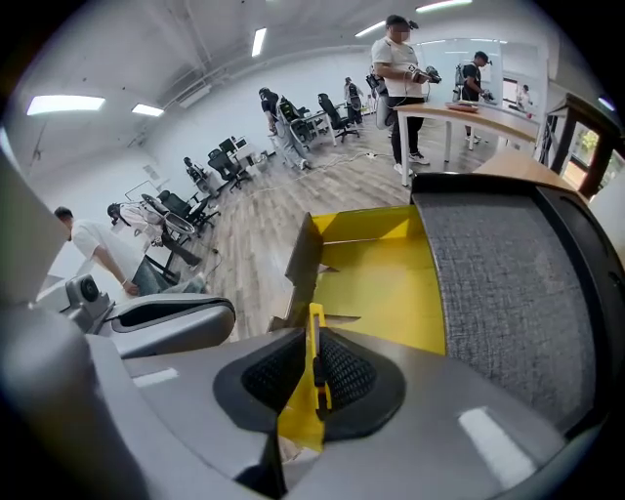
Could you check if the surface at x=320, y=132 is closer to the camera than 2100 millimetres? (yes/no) No
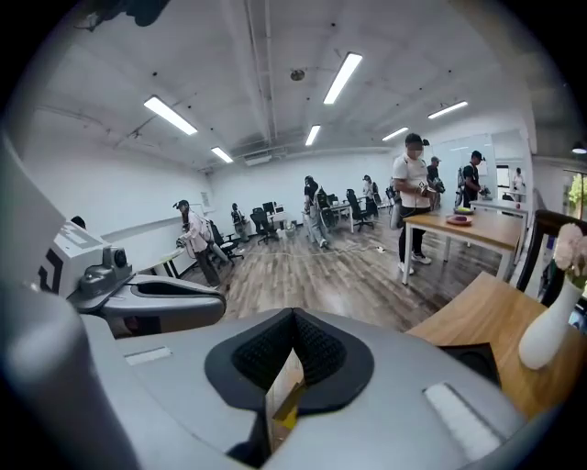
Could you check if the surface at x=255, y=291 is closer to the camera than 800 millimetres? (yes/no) No
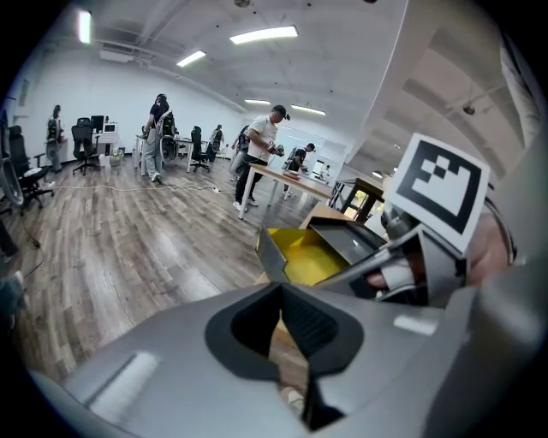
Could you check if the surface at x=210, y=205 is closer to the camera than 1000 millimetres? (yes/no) No
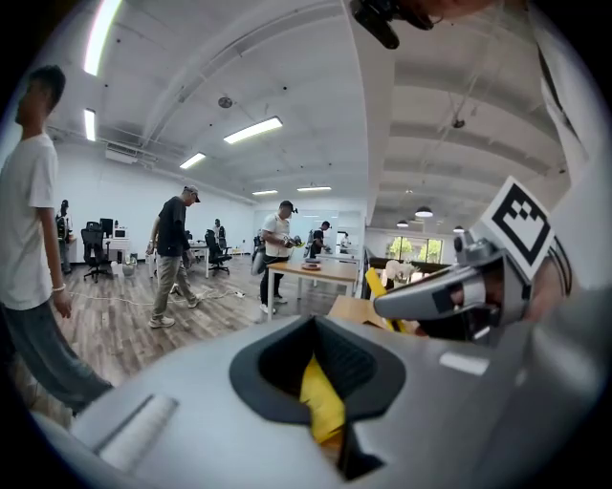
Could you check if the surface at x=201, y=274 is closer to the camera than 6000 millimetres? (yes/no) Yes
